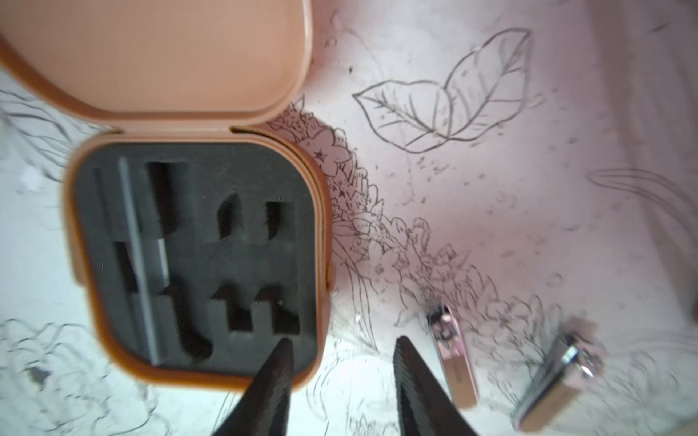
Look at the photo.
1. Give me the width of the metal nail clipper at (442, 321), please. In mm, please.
11 mm
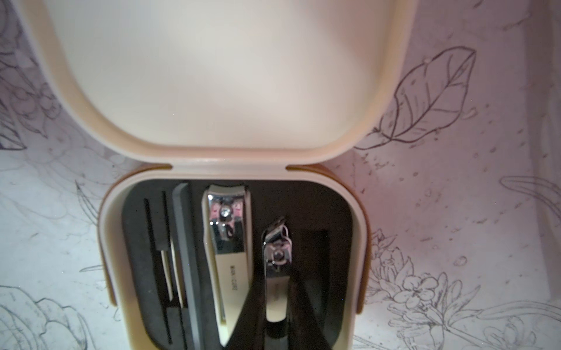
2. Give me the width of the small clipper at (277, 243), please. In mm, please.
11 mm
